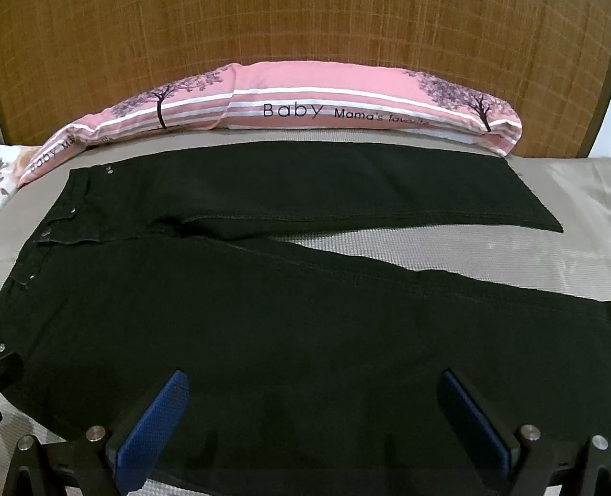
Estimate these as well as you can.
For this image, is the camera closer to pixel (505, 405) or not, when compared with the bed located at (482, 261)?
Options: No | Yes
Answer: Yes
How far from the camera would you say the long pink pillow located at (314, 103) is?
Options: 435 millimetres | 630 millimetres
Answer: 435 millimetres
Is pixel (393, 156) less than 200 millimetres from the camera?
Options: Yes | No
Answer: No
